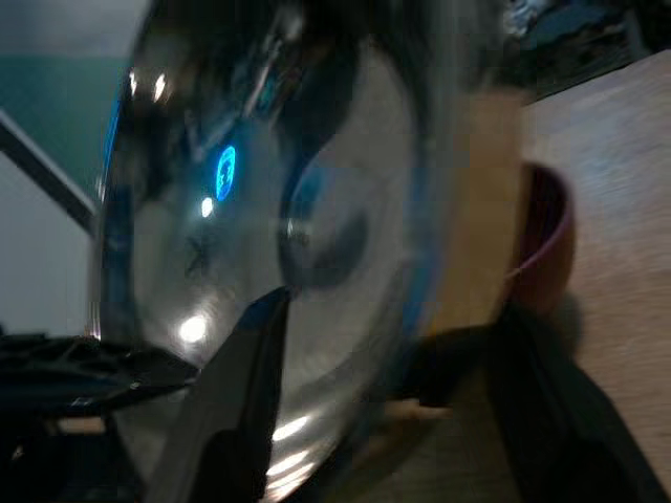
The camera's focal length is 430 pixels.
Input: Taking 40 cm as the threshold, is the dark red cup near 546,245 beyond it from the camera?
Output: No
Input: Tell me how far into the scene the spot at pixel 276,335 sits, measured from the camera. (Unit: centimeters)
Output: 8.9 cm
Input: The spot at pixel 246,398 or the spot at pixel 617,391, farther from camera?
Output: The spot at pixel 617,391
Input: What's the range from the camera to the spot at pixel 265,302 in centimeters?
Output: 10.0 cm
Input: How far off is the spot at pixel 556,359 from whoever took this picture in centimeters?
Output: 7.6 cm
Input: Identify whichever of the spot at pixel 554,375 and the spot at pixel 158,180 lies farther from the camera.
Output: The spot at pixel 158,180
